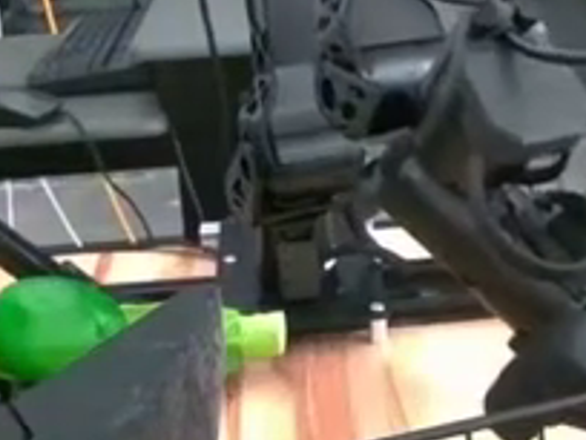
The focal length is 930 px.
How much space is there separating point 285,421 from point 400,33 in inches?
9.68

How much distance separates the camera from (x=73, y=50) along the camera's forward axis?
122.5 centimetres

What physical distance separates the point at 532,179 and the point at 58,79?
789mm

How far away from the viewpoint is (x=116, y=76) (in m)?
1.098

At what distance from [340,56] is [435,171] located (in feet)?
0.289

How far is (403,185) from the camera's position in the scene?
0.456 metres

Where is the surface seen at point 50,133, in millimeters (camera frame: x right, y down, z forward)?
(-253, -92, 996)

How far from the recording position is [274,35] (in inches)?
23.96

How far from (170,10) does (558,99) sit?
0.911 m

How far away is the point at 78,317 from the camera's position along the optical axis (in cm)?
55.2

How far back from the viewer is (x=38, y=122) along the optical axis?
99.8 cm

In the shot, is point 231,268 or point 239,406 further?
point 231,268

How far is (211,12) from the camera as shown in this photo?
1181 millimetres

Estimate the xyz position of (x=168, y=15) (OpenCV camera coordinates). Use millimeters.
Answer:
(-159, -265, 1207)

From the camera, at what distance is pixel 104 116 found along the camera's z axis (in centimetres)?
103.9

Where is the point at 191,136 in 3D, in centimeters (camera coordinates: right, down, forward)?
(-10.7, -9.1, 100.8)

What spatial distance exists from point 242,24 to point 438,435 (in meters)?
0.844

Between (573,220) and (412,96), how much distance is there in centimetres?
10.1

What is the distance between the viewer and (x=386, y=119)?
47.6 centimetres
